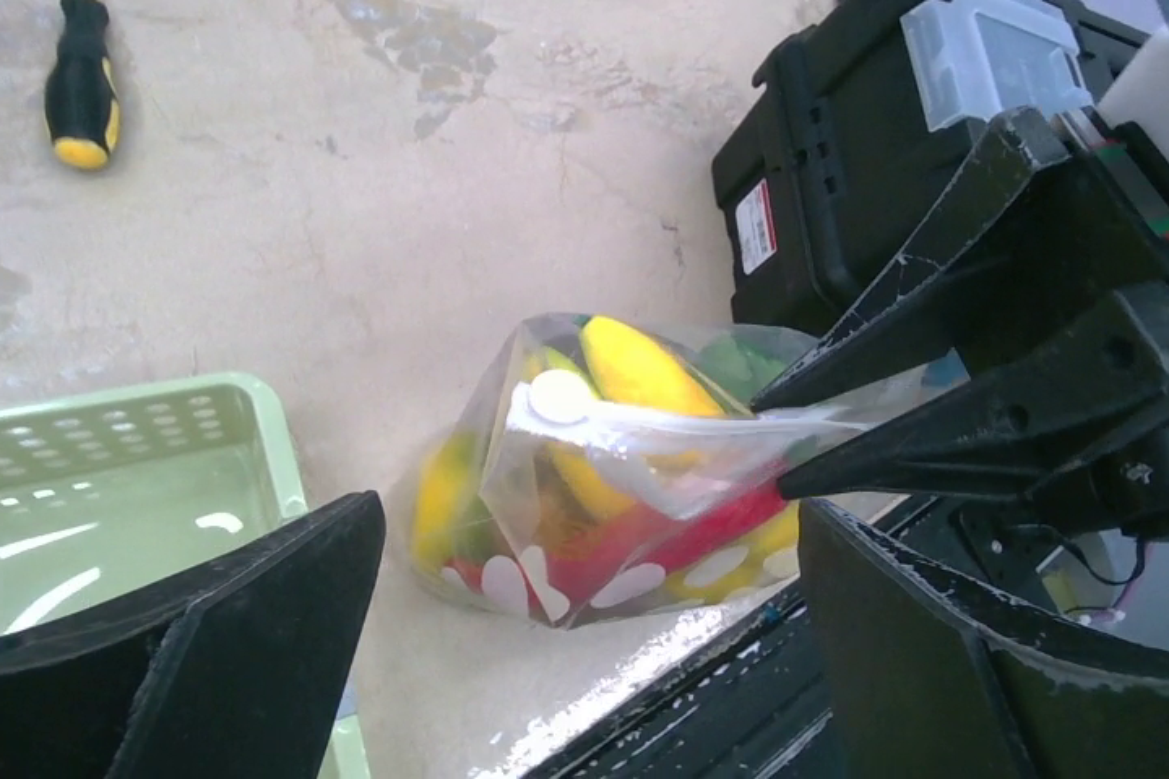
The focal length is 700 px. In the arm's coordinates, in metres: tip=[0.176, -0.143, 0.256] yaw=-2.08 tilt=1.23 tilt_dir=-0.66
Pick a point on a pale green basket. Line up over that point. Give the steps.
Pale green basket: at (94, 490)
Going straight down, the gripper lands at: (419, 593)
Offset right in the image ≈ -0.151 m
Offset up in the image ≈ 0.039 m
Image right, in the arm's axes = (cos(yaw), sin(yaw)) = (cos(-2.08), sin(-2.08)) = (-0.487, -0.873)
Image up, in the arm's axes = (-sin(yaw), cos(yaw)) = (0.873, -0.487)
Move = offset right · image right + offset up · image up = -0.151 · (-0.487, -0.873) + 0.039 · (0.873, -0.487) = (0.108, 0.113) m
New position = tip + move = (0.176, -0.143) + (0.108, 0.113) = (0.284, -0.030) m
Length of the move = √(0.108² + 0.113²) = 0.156 m
Lined up before moving (within 0.02 m)? 0.156 ≥ 0.02, so no
